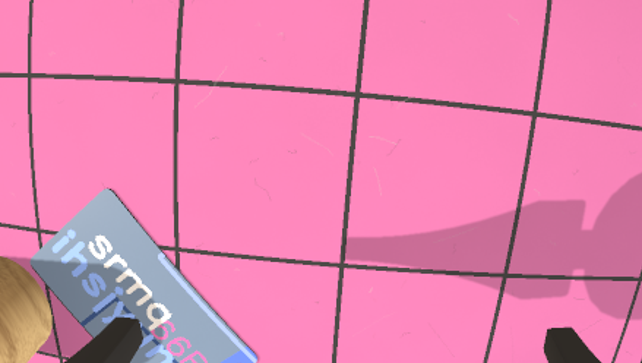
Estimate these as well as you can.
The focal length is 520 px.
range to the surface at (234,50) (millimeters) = 160
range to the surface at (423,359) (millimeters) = 188
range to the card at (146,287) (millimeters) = 185
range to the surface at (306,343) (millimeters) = 189
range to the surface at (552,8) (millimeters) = 150
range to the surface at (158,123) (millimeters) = 168
